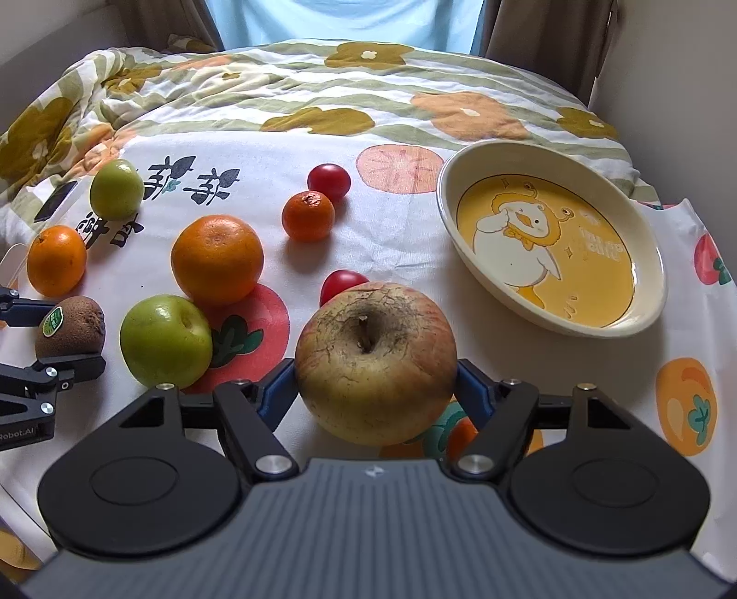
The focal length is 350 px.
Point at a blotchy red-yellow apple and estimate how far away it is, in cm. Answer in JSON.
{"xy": [376, 362], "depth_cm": 11.2}
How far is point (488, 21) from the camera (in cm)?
103.6
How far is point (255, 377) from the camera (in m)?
0.180
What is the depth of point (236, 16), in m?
1.139
